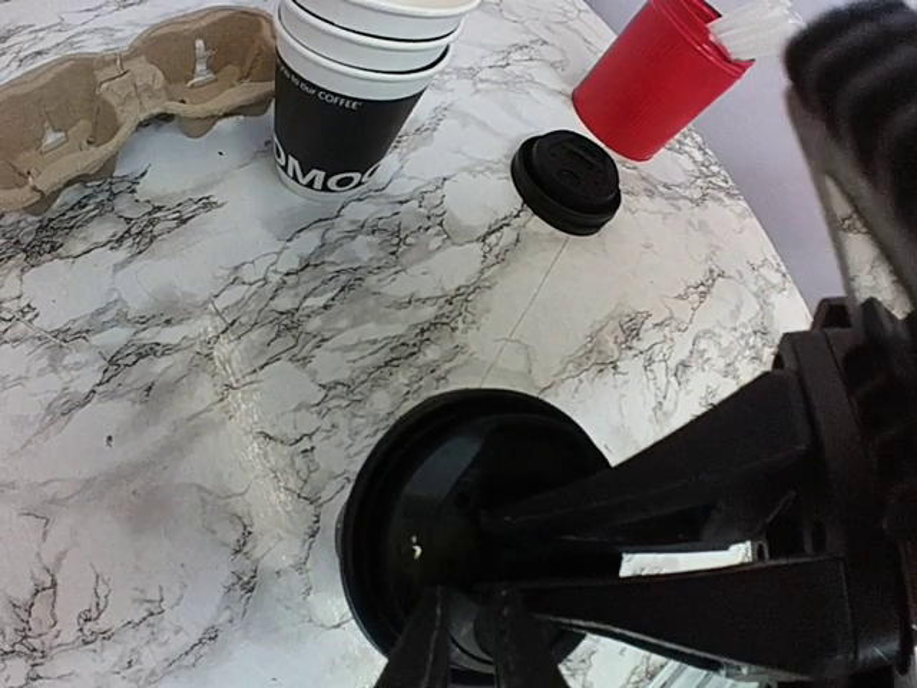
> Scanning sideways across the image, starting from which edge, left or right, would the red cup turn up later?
Left
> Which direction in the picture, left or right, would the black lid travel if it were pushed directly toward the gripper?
Left
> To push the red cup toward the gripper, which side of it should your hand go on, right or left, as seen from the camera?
Right
